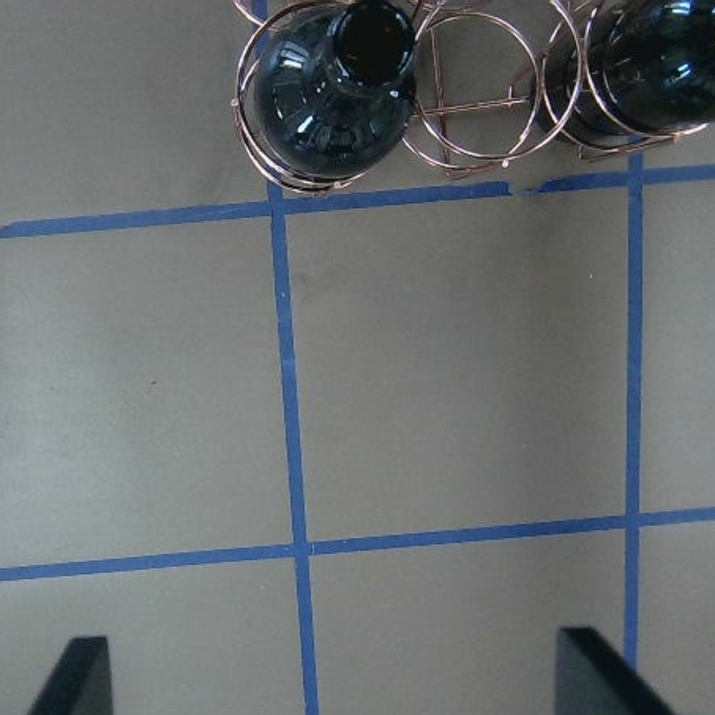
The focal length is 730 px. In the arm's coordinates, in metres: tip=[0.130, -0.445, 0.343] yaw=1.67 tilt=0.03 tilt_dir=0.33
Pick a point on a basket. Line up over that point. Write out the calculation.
Basket: pixel (480, 97)
Where the gripper would land: (289, 403)
Error right in the picture: about 0.127 m
Error up in the picture: about 0.198 m
Picture right, in the arm's axes = (cos(yaw), sin(yaw)) = (cos(1.67), sin(1.67)) = (-0.099, 0.995)
Picture up, in the arm's axes = (-sin(yaw), cos(yaw)) = (-0.995, -0.099)
Move = error right * picture right + error up * picture up = 0.127 * (-0.099, 0.995) + 0.198 * (-0.995, -0.099) = (-0.210, 0.107) m
Goal = tip + move = (0.130, -0.445) + (-0.210, 0.107) = (-0.080, -0.338) m
Distance to move = sqrt((-0.210)^2 + 0.107^2) = 0.236 m
Already lined up (within 0.02 m)? 0.236 >= 0.02, so no
